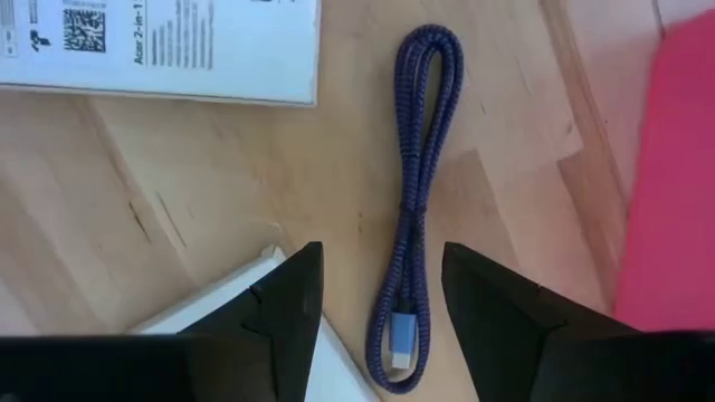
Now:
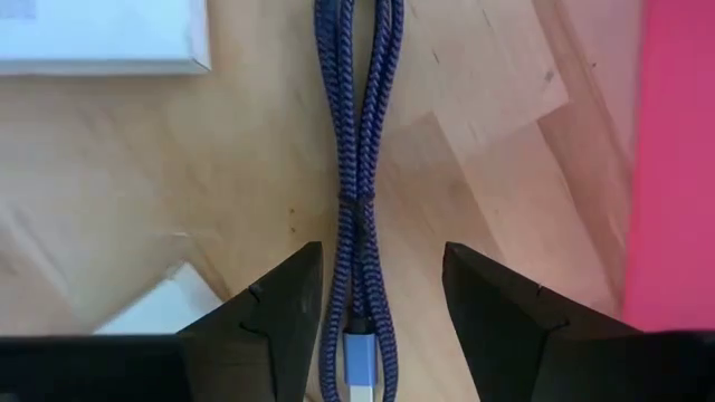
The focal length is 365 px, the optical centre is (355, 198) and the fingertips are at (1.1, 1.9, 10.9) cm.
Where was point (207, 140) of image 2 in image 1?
[304, 156]
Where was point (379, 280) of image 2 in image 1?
[423, 274]
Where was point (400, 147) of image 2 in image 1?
[448, 175]
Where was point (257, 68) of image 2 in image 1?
[348, 107]
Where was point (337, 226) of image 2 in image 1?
[396, 229]
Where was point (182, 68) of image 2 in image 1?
[296, 105]
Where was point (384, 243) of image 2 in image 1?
[430, 246]
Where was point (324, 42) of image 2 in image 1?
[402, 95]
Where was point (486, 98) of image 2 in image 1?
[518, 143]
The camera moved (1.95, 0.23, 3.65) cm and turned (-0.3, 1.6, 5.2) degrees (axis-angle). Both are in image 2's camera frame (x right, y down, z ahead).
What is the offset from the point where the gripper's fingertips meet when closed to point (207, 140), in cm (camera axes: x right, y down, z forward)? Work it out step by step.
Match in image 1: (304, 156)
Lens distortion: small
With the camera's turn undone = (304, 156) rotated by (0.3, -1.6, -5.2) degrees = (290, 159)
Parallax in x = 290 - 207 = 83 px
Pixels from centre = 290 - 355 = -65 px
Depth = (focal length * move right - pixels from centre * move ahead) / parallax = (365 * 1.95 - (-65) * 3.65) / 83 = (711.75 - (-237.25)) / 83 = 949 / 83 = 11.4 cm
Right of the camera = (x - centre x) * depth / focal length = (207 - 355) * 11.4 / 365 = -4.6 cm
Down from the camera = (y - centre y) * depth / focal length = (140 - 198) * 11.4 / 365 = -1.8 cm
Offset = (right, down, depth) - fingertips = (-4.6, -1.8, 11.4) - (1.1, 1.9, 10.9) = (-5.7, -3.7, 0.5) cm
Between the fingers? no
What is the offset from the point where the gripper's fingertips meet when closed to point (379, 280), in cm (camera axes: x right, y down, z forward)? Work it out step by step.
Match in image 1: (423, 274)
Lens distortion: small
With the camera's turn undone = (423, 274) rotated by (0.3, -1.6, -5.2) degrees = (419, 266)
Parallax in x = 419 - 379 = 40 px
Pixels from centre = 419 - 355 = 64 px
Depth = (focal length * move right - pixels from centre * move ahead) / parallax = (365 * 1.95 - 64 * 3.65) / 40 = (711.75 - 233.6) / 40 = 478.15 / 40 = 12.0 cm
Right of the camera = (x - centre x) * depth / focal length = (379 - 355) * 12.0 / 365 = 0.8 cm
Down from the camera = (y - centre y) * depth / focal length = (280 - 198) * 12.0 / 365 = 2.7 cm
Offset = (right, down, depth) - fingertips = (0.8, 2.7, 12.0) - (1.1, 1.9, 10.9) = (-0.3, 0.8, 1.1) cm
Between the fingers? maybe
